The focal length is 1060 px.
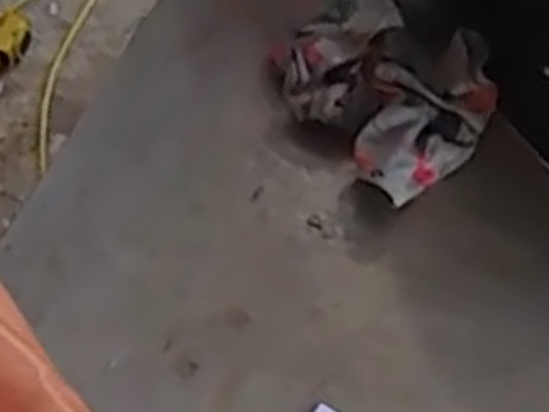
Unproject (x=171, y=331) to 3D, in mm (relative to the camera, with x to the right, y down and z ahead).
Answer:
(-63, 78, 655)

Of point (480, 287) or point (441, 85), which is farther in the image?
point (441, 85)

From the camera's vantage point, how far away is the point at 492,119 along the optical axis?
707 millimetres

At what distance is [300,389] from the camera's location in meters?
0.616

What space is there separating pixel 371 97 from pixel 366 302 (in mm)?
137

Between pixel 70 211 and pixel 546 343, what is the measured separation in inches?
12.64

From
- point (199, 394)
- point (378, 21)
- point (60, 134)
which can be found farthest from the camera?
point (60, 134)

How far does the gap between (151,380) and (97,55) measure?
119.3cm

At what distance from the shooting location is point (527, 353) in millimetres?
620

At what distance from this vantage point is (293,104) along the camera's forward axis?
710 mm

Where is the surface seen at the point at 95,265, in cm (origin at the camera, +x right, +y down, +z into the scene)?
(-11.6, 3.9, 69.1)

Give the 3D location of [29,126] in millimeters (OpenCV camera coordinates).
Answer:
(-394, -128, 1718)

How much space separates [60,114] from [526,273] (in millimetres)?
1205

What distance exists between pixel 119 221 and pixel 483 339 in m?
0.251

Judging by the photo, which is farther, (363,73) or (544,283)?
(363,73)

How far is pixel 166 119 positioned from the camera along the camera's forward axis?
75.0cm

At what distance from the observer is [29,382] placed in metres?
0.431

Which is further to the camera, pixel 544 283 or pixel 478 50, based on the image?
pixel 478 50

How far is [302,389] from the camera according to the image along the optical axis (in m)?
0.616

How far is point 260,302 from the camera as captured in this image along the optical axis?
654mm

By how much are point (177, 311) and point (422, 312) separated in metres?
0.152

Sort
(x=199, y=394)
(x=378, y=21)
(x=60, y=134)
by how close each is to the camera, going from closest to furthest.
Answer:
(x=199, y=394) < (x=378, y=21) < (x=60, y=134)

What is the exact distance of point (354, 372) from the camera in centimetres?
62.2
